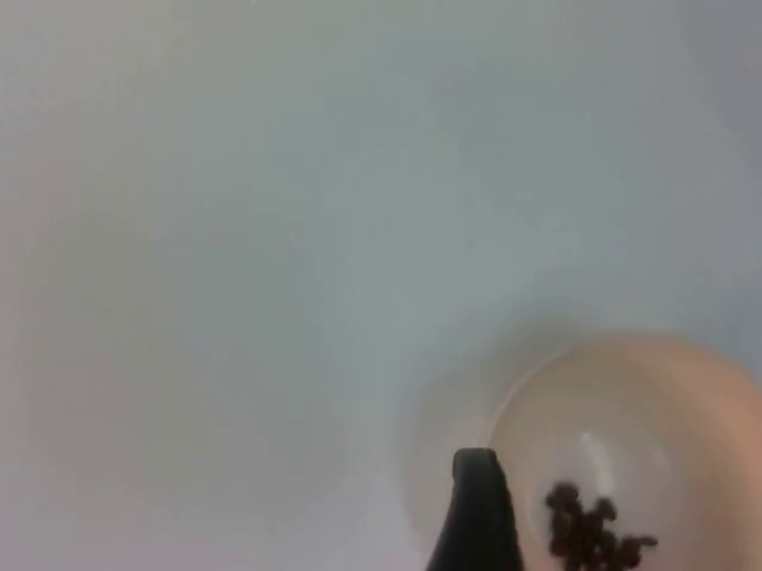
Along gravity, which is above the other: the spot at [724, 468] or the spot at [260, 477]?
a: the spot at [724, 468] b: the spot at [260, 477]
a: the spot at [724, 468]
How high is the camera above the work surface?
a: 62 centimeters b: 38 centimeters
b: 38 centimeters
